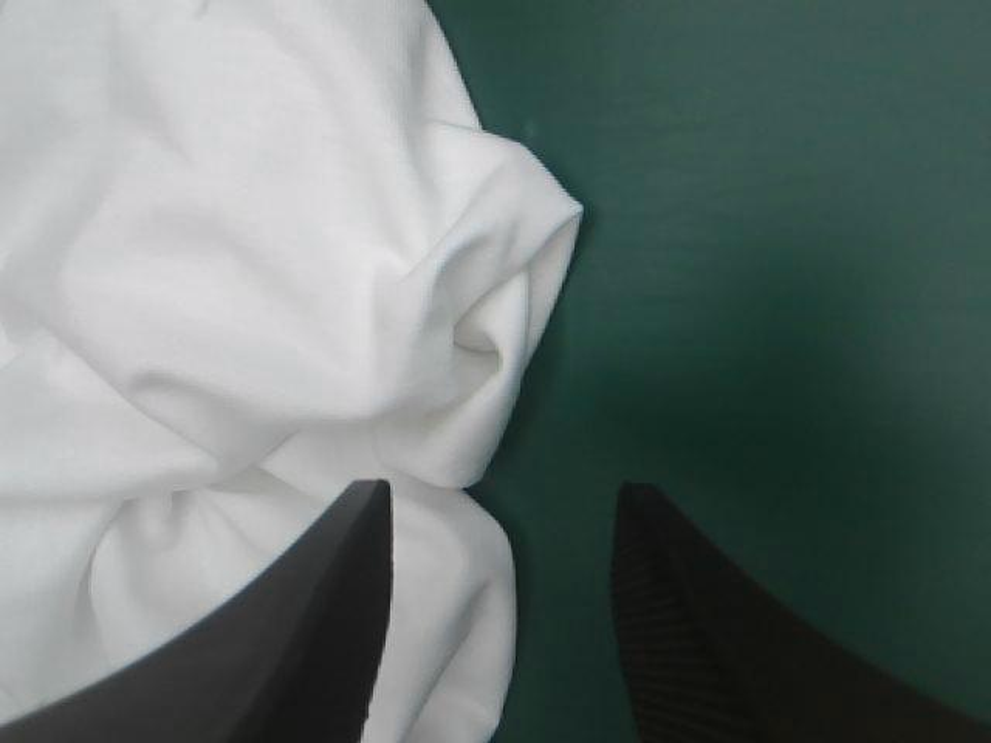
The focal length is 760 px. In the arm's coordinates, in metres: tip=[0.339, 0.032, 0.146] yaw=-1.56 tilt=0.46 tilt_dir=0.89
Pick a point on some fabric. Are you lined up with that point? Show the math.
Fabric: at (281, 271)
Going straight down, the gripper lands at: (601, 446)
Gap right in the picture ≈ -0.068 m
Gap up in the picture ≈ 0.042 m
Picture right, in the arm's axes = (cos(yaw), sin(yaw)) = (cos(-1.56), sin(-1.56)) = (0.011, -1.000)
Picture up, in the arm's axes = (-sin(yaw), cos(yaw)) = (1.000, 0.011)
Move = gap right * picture right + gap up * picture up = -0.068 * (0.011, -1.000) + 0.042 * (1.000, 0.011) = (0.041, 0.068) m
Goal = tip + move = (0.339, 0.032) + (0.041, 0.068) = (0.380, 0.100) m
Distance to move = sqrt(0.041^2 + 0.068^2) = 0.079 m
Lined up (within 0.02 m)? 0.079 >= 0.02, so no
